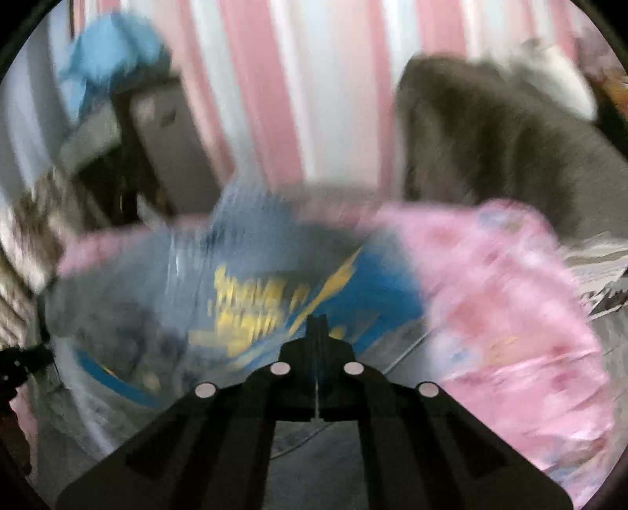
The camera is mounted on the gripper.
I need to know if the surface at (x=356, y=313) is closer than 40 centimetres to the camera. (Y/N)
Y.
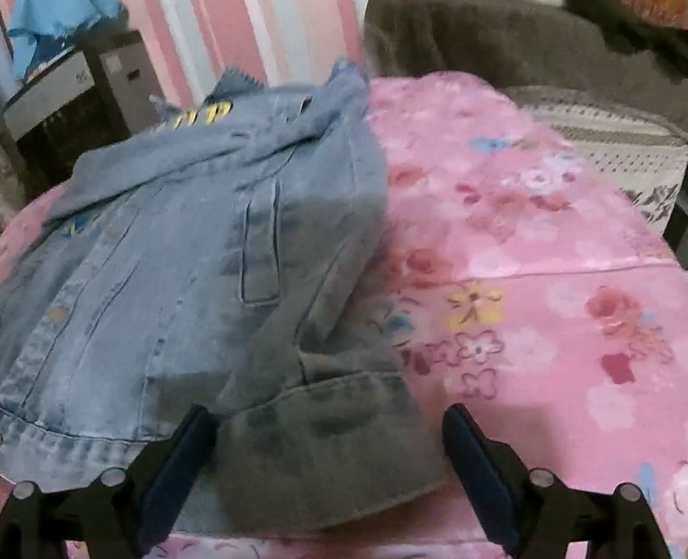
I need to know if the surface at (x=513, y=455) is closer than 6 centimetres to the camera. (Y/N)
N.
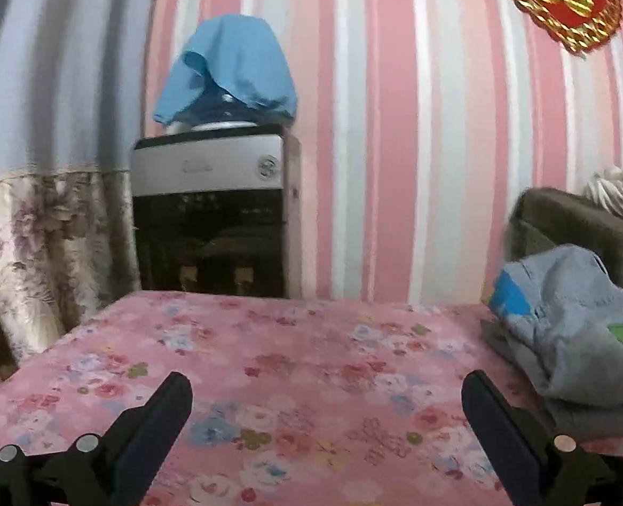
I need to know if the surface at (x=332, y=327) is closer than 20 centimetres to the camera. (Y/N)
N.
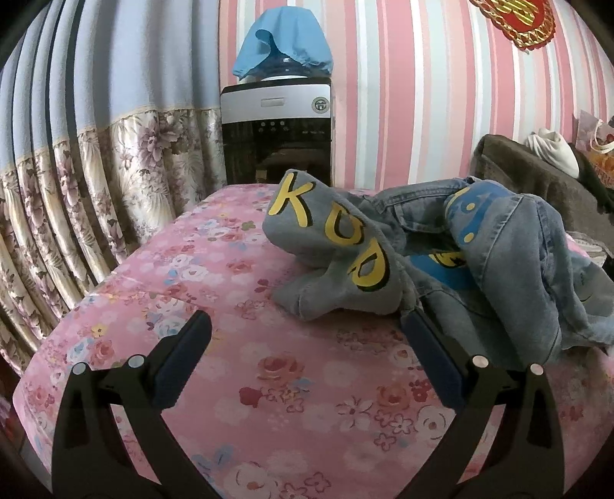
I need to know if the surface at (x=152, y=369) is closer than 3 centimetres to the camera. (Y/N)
N.
